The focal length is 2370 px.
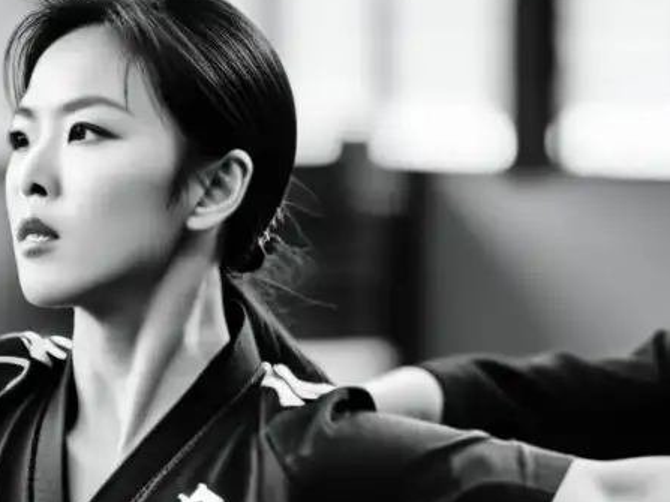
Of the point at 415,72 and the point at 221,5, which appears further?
the point at 415,72

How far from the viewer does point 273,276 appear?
220 cm

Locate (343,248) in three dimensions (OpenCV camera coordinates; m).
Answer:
(0.04, -0.01, 9.61)

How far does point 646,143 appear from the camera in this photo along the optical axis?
9.13 meters

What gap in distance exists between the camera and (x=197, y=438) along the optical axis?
178 centimetres

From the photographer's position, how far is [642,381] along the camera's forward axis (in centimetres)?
267

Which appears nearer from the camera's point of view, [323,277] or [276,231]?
[276,231]

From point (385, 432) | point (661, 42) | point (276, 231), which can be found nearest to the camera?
point (385, 432)

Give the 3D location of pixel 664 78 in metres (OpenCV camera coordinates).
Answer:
(1.24, -0.65, 8.99)

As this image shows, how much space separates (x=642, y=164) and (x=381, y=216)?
1.13 m

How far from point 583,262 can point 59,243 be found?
7471 millimetres

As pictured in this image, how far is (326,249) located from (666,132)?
1496 millimetres

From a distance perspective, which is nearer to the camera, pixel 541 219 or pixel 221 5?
pixel 221 5

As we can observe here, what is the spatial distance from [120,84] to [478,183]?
7.77 m

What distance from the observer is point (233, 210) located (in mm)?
1845

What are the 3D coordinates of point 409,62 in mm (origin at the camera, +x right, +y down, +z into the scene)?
(310, -783, 9884)

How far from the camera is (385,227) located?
969 centimetres

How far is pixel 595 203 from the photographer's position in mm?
9110

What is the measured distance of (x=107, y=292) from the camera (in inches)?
70.7

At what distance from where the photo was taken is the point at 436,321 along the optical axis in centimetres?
981

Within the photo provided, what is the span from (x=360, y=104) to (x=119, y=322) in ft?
27.2

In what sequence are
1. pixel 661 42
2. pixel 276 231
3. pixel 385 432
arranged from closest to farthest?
pixel 385 432 → pixel 276 231 → pixel 661 42

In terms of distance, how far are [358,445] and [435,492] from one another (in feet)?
0.22
